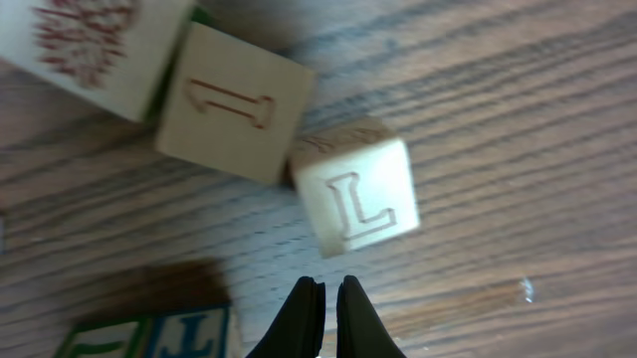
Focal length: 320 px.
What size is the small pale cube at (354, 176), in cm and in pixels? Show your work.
Real size ≈ 3.8 cm
Edges: (338, 127), (376, 242)
Size in pixels = sqrt((376 - 338)^2 + (242 - 127)^2) = 121 px
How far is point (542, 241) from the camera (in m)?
0.147
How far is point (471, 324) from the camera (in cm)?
16.1
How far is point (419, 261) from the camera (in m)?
0.139
